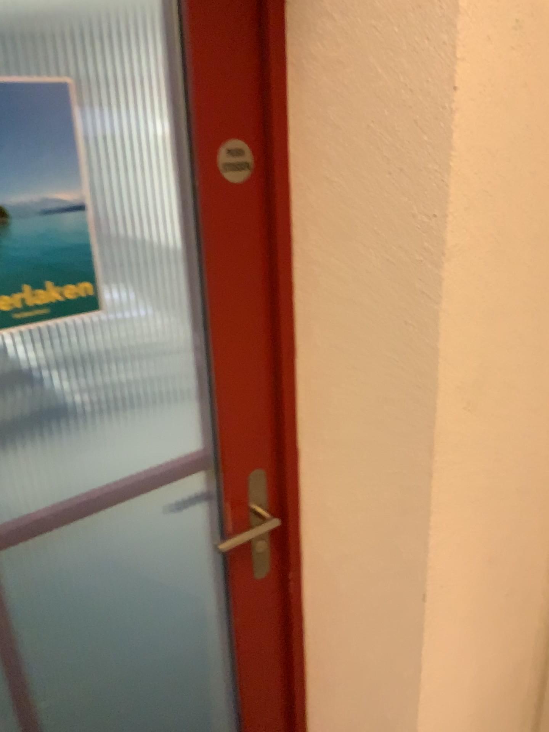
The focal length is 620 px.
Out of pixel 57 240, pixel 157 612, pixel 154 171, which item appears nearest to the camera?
pixel 57 240

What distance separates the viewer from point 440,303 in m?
0.75

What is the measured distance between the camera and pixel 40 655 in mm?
1043

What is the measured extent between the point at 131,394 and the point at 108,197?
70cm

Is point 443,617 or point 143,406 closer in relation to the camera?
point 443,617

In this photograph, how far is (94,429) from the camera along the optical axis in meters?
2.32

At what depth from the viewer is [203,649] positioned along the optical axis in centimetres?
115

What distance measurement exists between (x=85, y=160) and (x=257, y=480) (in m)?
0.61

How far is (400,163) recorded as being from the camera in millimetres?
746

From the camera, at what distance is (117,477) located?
233 cm

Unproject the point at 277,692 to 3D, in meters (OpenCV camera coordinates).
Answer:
(0.01, 0.69, 1.28)

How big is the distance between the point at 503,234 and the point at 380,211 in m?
0.16

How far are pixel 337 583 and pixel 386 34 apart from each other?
34.2 inches

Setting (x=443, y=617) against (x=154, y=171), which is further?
(x=154, y=171)

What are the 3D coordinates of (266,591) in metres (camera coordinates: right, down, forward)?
(-0.01, 0.46, 1.20)

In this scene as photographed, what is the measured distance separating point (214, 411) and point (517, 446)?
49cm

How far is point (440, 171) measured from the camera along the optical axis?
2.27 feet

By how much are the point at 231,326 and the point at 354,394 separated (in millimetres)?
221

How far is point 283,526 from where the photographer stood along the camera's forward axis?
116cm

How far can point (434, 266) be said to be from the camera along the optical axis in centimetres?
73

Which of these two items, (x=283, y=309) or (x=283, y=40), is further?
(x=283, y=309)

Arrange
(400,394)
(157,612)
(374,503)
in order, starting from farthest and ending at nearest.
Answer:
(157,612) > (374,503) > (400,394)

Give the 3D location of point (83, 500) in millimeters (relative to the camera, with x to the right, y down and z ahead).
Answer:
(-301, 225, 974)
